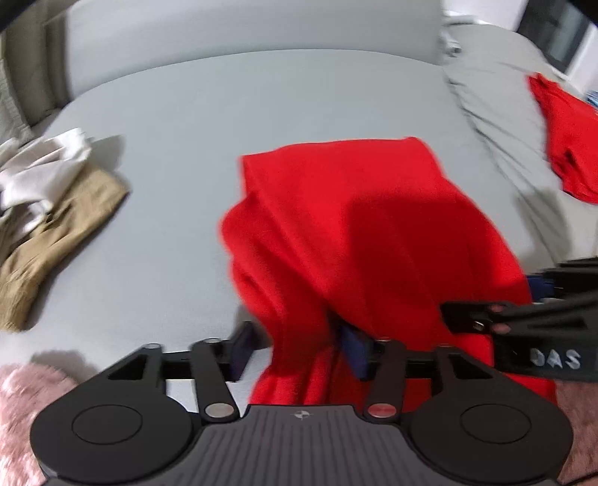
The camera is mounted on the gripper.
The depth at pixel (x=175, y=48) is 39.6 cm.
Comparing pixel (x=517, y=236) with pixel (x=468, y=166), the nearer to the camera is pixel (x=517, y=236).
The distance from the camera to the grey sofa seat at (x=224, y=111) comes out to 29.4 cm.
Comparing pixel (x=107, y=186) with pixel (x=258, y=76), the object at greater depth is pixel (x=258, y=76).
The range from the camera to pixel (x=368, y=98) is 32.6 cm.
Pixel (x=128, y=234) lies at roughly 21.0 cm from the camera.
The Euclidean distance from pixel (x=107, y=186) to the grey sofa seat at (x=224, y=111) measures 16.3 cm.
